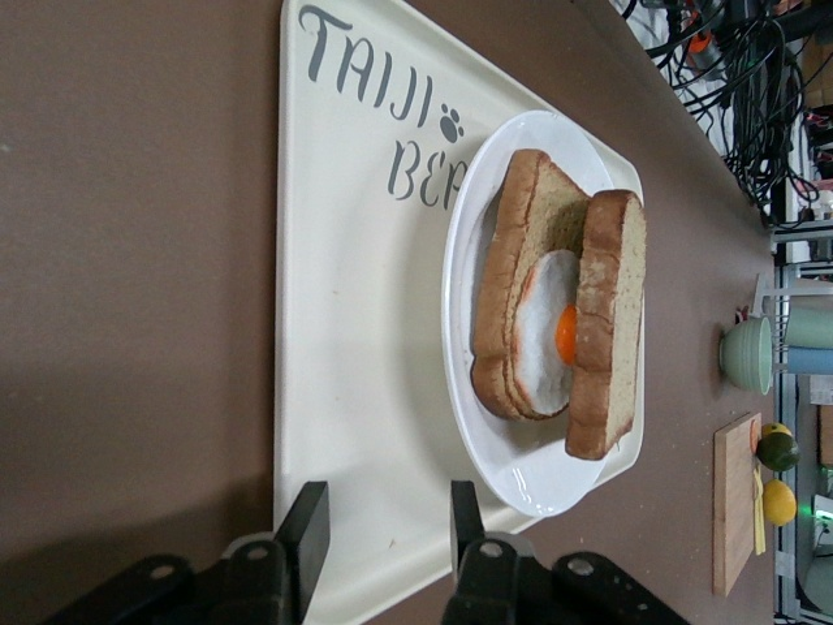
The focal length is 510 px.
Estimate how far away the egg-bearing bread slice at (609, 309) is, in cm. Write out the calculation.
True size ≈ 13.3 cm
Edges: (598, 457), (618, 191)
Apparent size = √((618 − 598)² + (457 − 191)²) = 267 px
Depth = focal length × true size ÷ apparent size = 510 × 13.3 ÷ 267 = 25.4 cm
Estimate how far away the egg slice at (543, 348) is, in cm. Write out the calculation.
True size ≈ 8.5 cm
Edges: (540, 413), (548, 253)
Apparent size = √((548 − 540)² + (413 − 253)²) = 160 px
Depth = focal length × true size ÷ apparent size = 510 × 8.5 ÷ 160 = 27.1 cm
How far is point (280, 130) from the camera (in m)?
0.185
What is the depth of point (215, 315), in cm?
16.8
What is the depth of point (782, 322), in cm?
100.3
